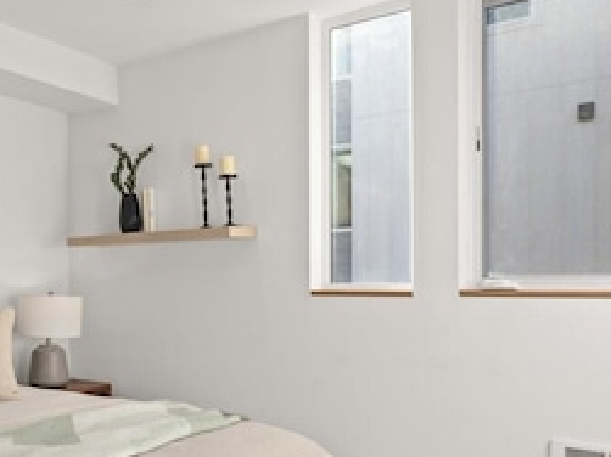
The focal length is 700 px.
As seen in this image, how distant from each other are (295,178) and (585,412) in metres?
1.58

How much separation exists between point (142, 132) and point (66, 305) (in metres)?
1.10

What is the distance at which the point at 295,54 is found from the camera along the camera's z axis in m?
3.61

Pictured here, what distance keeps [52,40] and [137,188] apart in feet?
3.09

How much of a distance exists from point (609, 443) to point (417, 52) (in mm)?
1756

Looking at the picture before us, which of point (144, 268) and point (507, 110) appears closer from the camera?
point (507, 110)

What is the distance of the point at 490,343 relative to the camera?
3.10 m

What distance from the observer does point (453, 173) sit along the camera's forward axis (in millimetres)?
3216

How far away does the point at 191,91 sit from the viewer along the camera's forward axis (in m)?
3.87

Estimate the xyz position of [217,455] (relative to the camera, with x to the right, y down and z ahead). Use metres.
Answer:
(-0.27, 0.70, 2.08)

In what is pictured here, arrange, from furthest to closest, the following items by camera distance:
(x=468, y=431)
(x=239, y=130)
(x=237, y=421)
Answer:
(x=239, y=130) > (x=468, y=431) > (x=237, y=421)

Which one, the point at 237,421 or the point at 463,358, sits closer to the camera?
the point at 237,421

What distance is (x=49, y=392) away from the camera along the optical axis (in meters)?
3.03

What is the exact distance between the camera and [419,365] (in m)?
3.22

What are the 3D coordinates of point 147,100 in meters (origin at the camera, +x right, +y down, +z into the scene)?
(-0.93, -0.73, 4.01)

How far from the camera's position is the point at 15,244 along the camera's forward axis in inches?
152

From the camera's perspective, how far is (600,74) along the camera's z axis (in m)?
3.17

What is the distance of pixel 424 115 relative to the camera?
3.30 m

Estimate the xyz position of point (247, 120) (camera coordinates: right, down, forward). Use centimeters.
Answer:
(-33, -55, 371)

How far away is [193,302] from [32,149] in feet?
4.51

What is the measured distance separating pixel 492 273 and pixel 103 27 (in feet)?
7.16

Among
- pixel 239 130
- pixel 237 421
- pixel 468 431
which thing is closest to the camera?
pixel 237 421

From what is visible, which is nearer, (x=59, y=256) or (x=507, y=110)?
(x=507, y=110)
